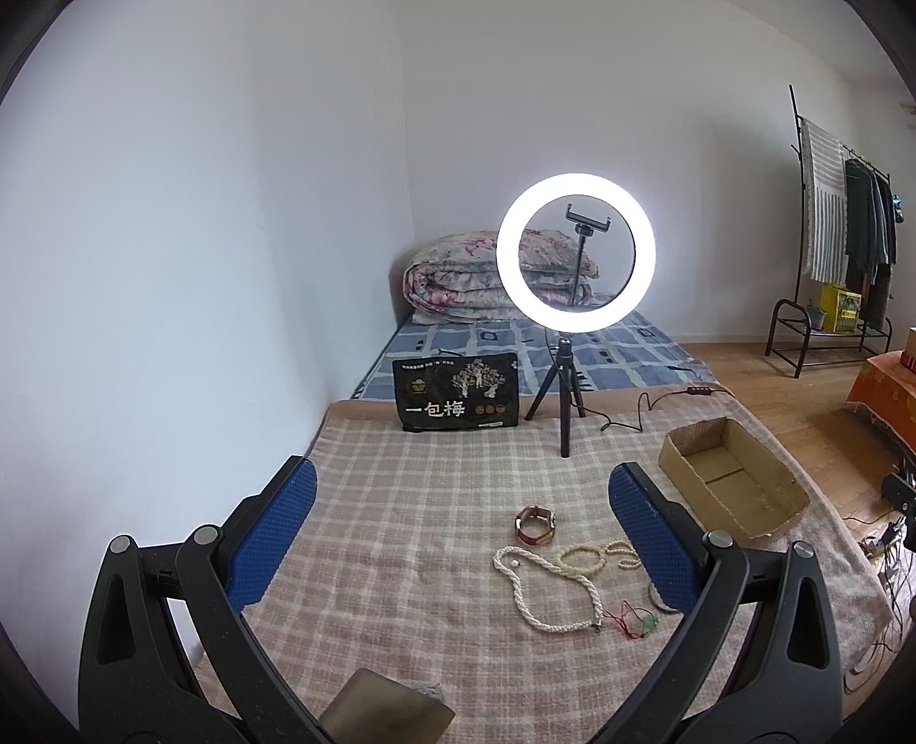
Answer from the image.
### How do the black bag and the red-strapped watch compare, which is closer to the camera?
The red-strapped watch.

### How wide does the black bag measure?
14.3 cm.

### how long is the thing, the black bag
23.2 cm.

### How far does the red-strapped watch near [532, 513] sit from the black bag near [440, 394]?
28.8 cm.

